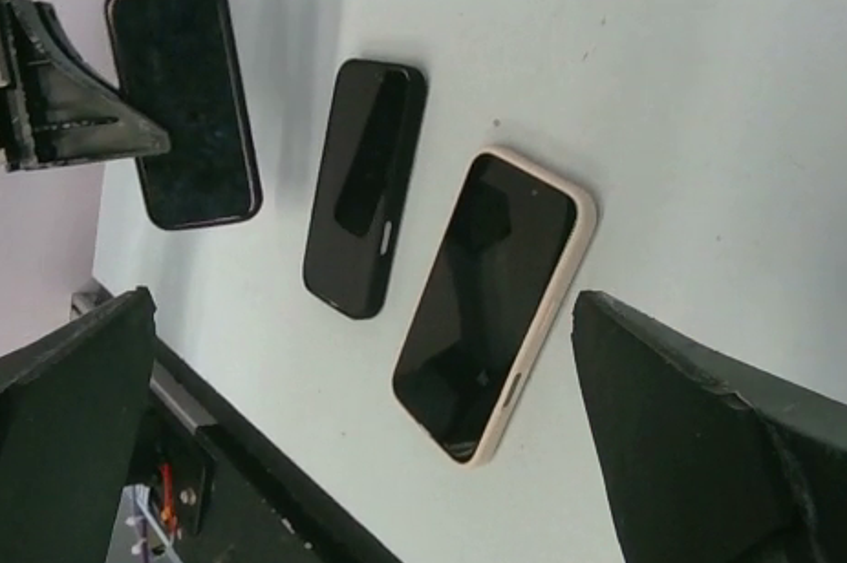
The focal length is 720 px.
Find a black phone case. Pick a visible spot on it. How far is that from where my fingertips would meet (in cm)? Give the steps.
Where the fingertips would meet: at (364, 303), depth ≈ 14.9 cm
Black phone case: at (348, 258), depth ≈ 43.2 cm
Ahead = object depth − fingertip depth = 43.2 − 14.9 = 28.3 cm
Right of the fingertips ≈ -1.2 cm
Down from the fingertips ≈ 0.5 cm
Distance = √(ahead² + right² + down²) = √(28.3² + (-1.2)² + 0.5²) = 28.3 cm
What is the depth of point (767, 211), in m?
0.25
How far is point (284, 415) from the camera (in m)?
0.50
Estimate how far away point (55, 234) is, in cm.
85.0
